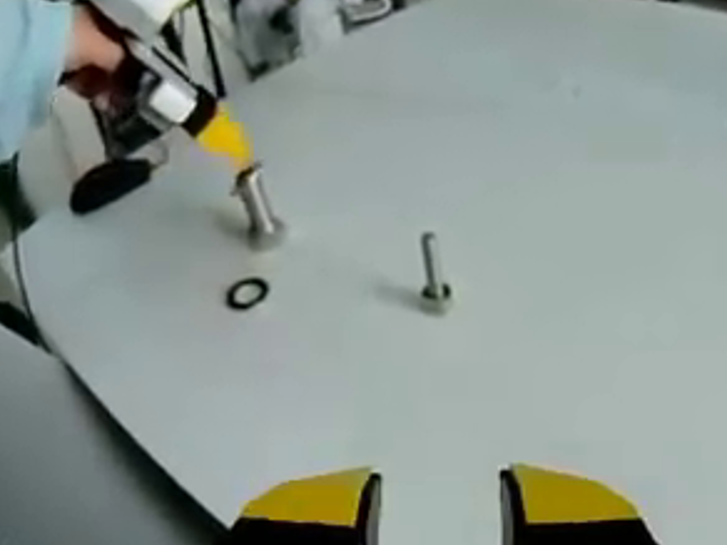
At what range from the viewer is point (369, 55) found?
0.799 meters

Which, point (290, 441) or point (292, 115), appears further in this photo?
point (292, 115)

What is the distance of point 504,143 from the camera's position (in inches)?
20.27

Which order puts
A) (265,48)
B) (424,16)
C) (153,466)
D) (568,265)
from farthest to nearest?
(265,48)
(424,16)
(568,265)
(153,466)

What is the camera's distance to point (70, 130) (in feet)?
6.656

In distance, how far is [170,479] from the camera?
0.988 ft

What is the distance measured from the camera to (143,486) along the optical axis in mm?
295

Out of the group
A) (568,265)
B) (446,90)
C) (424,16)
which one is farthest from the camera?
(424,16)

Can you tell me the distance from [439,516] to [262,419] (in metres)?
0.126

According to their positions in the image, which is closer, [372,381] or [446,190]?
[372,381]

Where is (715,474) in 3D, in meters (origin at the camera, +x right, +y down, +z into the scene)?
(0.183, 0.113, 0.220)

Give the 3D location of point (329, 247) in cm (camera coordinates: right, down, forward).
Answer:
(-2.8, -2.0, 43.4)

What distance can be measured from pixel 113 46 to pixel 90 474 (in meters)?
0.291

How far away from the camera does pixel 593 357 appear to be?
0.981ft

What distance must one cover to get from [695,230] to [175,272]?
444 millimetres

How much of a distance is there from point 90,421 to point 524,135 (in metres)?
0.483

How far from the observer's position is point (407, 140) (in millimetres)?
551

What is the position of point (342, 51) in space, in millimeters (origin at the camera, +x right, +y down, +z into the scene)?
(-42, -378, 846)

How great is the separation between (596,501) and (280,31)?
9.566 feet

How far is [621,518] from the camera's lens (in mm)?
80

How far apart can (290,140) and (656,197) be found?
406 mm

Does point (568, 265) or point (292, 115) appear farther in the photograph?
point (292, 115)

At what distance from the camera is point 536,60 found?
680 mm
